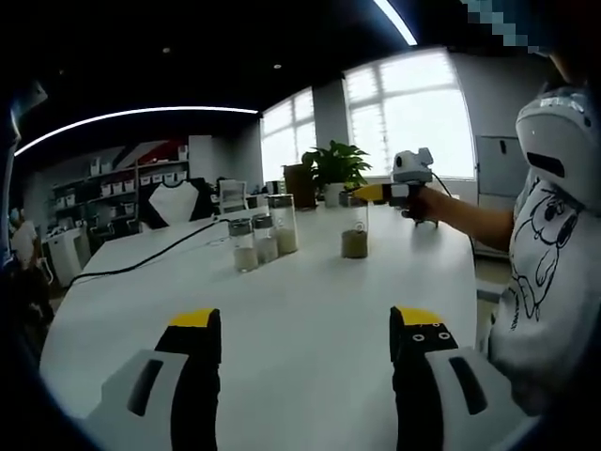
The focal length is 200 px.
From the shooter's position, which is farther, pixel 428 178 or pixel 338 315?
pixel 428 178

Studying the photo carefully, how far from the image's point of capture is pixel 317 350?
15.4cm

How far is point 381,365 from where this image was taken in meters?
0.12

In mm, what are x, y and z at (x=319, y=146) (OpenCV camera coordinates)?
(236, -1284, 3137)

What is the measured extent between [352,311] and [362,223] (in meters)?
0.18

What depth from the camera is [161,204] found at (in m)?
0.91

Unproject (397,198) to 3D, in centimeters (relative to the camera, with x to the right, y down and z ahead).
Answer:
(16.4, -4.2, 32.2)

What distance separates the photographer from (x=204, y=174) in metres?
4.75

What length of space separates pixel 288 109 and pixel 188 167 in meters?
2.98

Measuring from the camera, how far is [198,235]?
2.091 feet

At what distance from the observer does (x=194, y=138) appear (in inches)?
176.40

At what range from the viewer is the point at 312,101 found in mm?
3079

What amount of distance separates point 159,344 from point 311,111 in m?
3.73

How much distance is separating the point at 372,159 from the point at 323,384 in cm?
281.1

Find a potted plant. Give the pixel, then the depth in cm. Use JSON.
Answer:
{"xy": [333, 166], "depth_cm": 102.2}

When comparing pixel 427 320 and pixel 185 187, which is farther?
pixel 185 187

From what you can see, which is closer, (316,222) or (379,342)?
(379,342)

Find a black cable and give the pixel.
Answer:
[151, 257]

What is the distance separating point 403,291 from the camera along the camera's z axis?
9.14 inches
